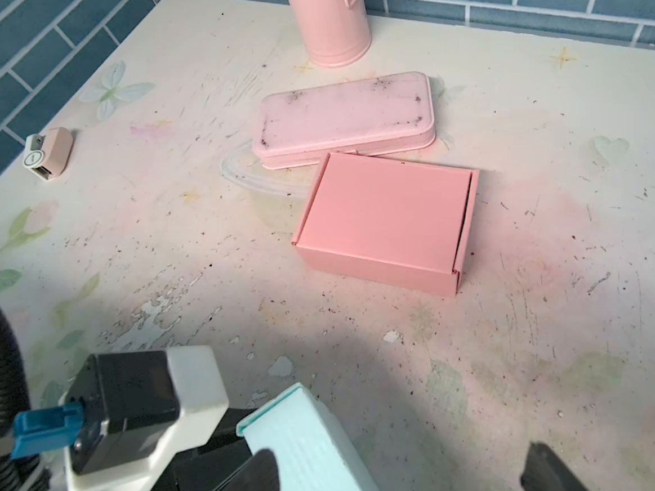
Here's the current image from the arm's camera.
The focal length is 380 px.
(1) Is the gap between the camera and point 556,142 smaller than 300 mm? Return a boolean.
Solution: False
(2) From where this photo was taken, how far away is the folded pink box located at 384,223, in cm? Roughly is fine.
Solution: Around 34 cm.
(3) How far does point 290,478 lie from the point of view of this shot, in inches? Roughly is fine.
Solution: Around 8 in.
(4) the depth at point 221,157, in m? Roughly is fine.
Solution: Around 0.50 m.
